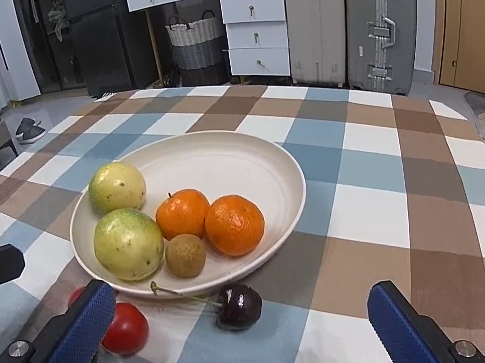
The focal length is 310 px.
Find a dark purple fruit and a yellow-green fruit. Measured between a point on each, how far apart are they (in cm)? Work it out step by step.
Dark purple fruit: pixel (242, 303), depth ≈ 16.8 cm
Yellow-green fruit: pixel (117, 185), depth ≈ 23.6 cm
Difference in the image plane ≈ 12.4 cm
Depth difference = 23.6 − 16.8 = 6.8 cm
Distance = √(difference in the image plane² + depth difference²) = √(12.4² + 6.8²) = 14.1 cm
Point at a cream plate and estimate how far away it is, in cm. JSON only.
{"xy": [217, 162], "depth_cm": 30.6}
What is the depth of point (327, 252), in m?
0.214
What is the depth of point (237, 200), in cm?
20.9
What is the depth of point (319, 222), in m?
0.238
